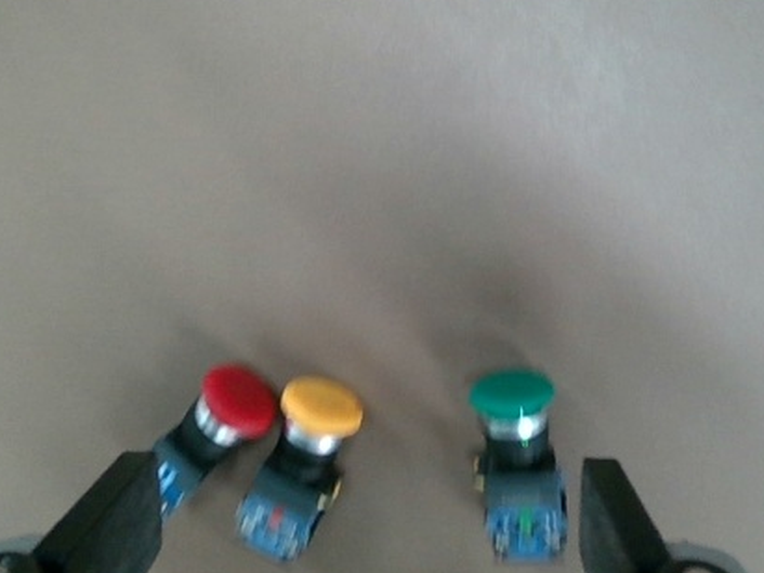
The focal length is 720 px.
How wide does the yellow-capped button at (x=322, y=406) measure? approximately 38 millimeters
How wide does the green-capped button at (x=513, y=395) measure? approximately 36 millimeters
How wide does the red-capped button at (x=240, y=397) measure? approximately 38 millimeters
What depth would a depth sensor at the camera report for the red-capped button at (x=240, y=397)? approximately 330 millimeters
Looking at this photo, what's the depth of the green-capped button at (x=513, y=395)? approximately 313 millimeters
